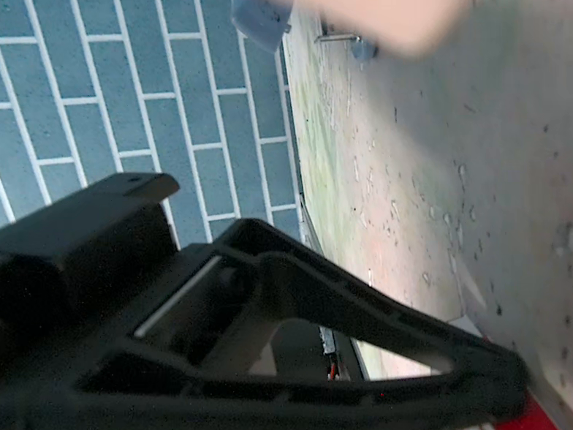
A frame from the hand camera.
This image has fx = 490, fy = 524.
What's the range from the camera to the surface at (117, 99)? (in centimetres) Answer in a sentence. The surface at (117, 99) lies at roughly 70.6 centimetres from the camera.
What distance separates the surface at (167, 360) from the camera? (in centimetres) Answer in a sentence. From the viewpoint of this photo, the surface at (167, 360) is 9.7 centimetres away.
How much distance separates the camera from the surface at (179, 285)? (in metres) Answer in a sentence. The surface at (179, 285) is at a depth of 0.118 metres.
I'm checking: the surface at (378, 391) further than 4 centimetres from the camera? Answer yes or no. Yes.
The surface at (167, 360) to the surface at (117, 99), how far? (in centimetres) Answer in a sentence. From the surface at (167, 360) to the surface at (117, 99) it is 64.9 centimetres.
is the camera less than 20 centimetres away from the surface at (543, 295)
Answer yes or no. Yes.
